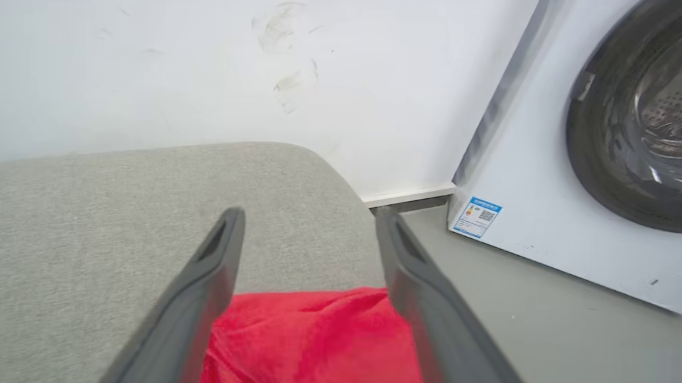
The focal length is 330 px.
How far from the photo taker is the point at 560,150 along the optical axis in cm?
71.8

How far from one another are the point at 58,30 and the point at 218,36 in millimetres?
203

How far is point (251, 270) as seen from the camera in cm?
25.4

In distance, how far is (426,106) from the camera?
74.7 cm

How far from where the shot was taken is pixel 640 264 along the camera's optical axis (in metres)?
0.832

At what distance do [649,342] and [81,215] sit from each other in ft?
3.647

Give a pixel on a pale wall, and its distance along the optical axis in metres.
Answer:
[78,60], 0.413 metres

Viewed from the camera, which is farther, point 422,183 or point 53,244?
point 422,183

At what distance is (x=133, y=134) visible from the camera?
50.1 centimetres

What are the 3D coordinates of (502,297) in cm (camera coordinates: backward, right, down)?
(-79.7, 37.1, 24.5)

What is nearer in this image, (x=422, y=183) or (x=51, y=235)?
(x=51, y=235)

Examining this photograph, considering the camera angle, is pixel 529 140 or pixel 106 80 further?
pixel 529 140

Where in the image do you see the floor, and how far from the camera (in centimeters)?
(552,338), 73.9 centimeters

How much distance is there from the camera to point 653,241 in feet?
2.599

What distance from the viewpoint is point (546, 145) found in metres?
0.719

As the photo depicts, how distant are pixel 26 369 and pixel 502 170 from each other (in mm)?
820

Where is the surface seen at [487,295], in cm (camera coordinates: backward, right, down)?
(-79.4, 33.6, 24.0)

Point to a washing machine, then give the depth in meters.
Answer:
[552, 215], 0.800 meters

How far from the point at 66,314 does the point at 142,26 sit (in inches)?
15.63

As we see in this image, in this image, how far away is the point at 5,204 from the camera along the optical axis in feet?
0.823
